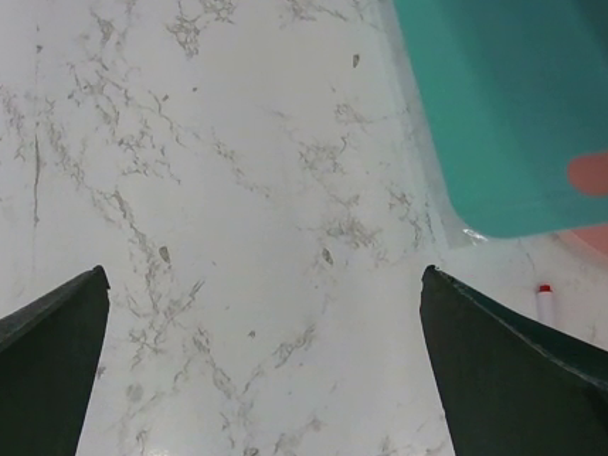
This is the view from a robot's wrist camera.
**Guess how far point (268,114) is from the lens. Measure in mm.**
467 mm

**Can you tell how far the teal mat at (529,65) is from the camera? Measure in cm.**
41.9 cm

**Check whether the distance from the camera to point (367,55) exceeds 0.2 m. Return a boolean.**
true

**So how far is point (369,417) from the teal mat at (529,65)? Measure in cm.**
28.2 cm

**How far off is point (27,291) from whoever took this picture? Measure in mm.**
437 mm

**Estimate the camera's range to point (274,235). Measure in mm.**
433 mm

